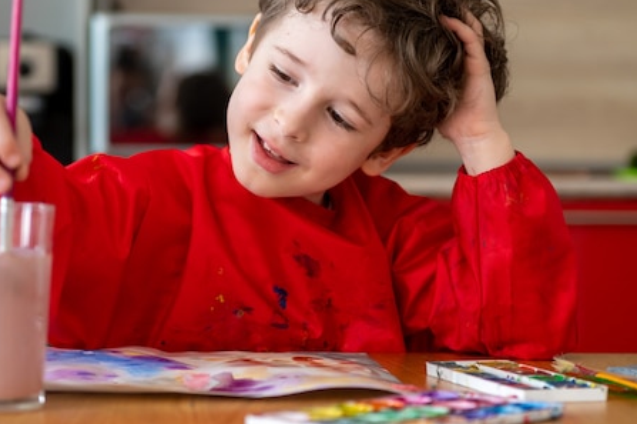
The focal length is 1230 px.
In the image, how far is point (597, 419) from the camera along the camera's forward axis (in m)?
0.80

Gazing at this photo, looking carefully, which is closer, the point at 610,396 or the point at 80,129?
the point at 610,396

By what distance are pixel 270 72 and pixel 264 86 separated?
0.05ft

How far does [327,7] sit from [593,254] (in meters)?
1.95

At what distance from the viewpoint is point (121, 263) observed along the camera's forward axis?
122 centimetres

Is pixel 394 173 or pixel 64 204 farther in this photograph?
pixel 394 173

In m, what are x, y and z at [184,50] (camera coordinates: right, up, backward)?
(-0.35, 0.42, -3.21)

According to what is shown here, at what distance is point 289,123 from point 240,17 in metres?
2.11

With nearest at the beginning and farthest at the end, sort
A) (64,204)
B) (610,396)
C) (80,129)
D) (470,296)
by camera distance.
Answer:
(610,396) < (64,204) < (470,296) < (80,129)

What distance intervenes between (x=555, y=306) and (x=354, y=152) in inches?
10.2

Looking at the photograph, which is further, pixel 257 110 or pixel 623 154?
pixel 623 154

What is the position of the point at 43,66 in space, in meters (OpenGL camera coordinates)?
(-0.75, 0.40, -3.32)

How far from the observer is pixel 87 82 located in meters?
3.29

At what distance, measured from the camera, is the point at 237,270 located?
1.29m

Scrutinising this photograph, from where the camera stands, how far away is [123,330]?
1258mm

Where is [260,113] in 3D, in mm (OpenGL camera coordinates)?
(-58, 97, -1209)

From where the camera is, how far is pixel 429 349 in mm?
1394

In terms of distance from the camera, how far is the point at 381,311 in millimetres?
1321

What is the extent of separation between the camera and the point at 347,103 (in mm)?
1200

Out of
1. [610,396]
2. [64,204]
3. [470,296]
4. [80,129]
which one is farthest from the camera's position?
[80,129]

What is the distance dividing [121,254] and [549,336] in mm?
437

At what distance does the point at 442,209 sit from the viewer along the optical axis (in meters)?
1.45

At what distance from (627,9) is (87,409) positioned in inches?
125
